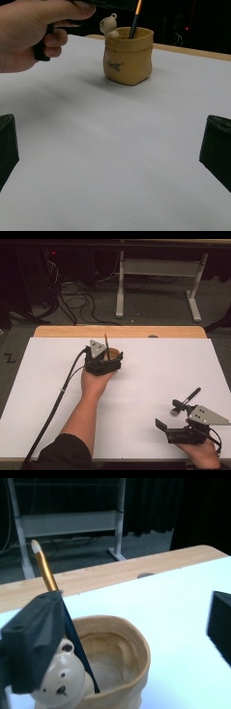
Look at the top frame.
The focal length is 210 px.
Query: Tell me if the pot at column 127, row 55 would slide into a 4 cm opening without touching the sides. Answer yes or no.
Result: No.
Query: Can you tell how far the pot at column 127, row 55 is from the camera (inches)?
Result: 12.6
